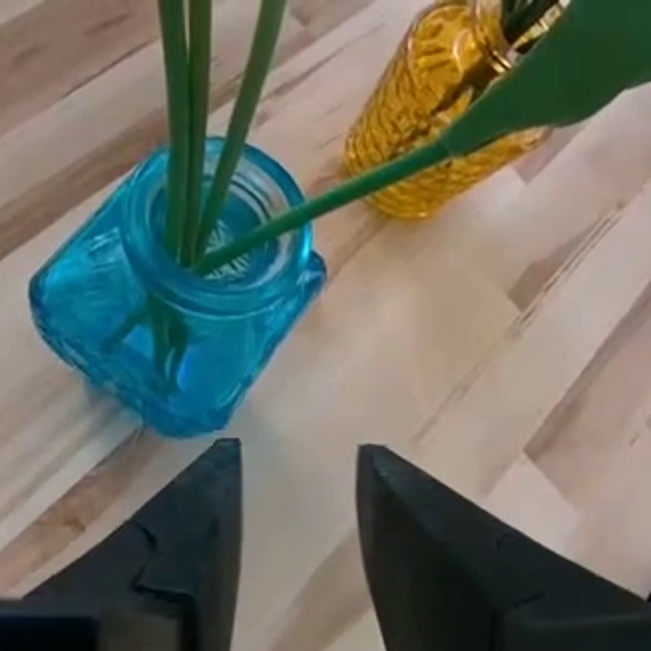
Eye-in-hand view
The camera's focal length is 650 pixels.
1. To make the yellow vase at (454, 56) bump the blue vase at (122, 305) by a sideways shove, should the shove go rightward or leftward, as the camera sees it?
Leftward
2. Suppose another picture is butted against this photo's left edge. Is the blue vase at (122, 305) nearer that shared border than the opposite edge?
Yes
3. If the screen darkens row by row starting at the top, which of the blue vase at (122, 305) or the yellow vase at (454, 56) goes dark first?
The yellow vase
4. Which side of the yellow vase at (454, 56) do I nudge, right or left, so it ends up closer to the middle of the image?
Right
